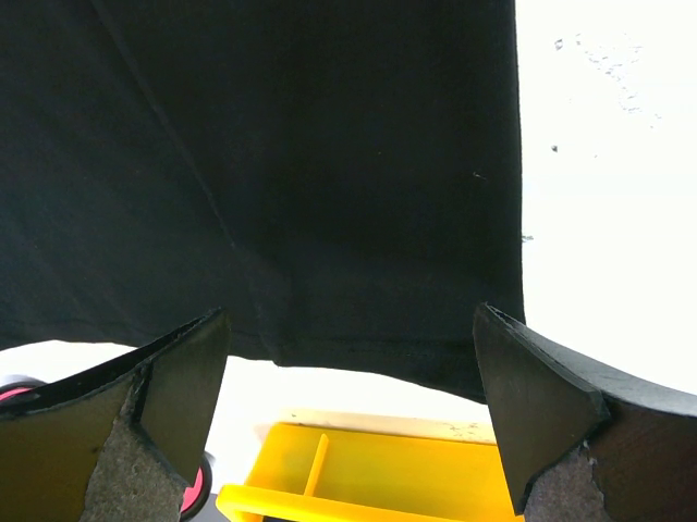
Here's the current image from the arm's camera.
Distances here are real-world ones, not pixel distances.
As the crow flies, pixel (163,189) to pixel (640,412) is 17.8 centimetres.
Comparing how far pixel (23,394) and pixel (217,81) are from the camera, the nearer is pixel (23,394).
The direct distance between pixel (472,418) and pixel (43,492) works out to 22.4 centimetres.
distance from pixel (217,81) to pixel (23,394) is roughly 10.7 centimetres
The depth of pixel (472,418) is 24.7 centimetres.
From the camera's viewpoint, the closer of pixel (163,189) and pixel (43,492) is pixel (43,492).
For pixel (573,159) versus pixel (640,412), the deeper object is pixel (573,159).
